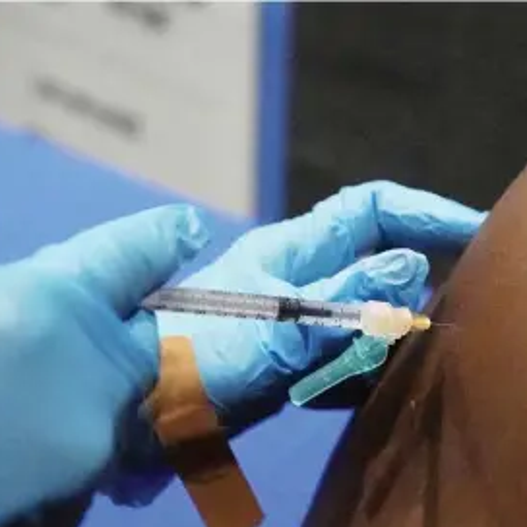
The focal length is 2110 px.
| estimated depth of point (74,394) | 62.6 cm |
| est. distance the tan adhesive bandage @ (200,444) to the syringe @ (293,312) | 5.1 cm |
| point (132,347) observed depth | 64.8 cm |
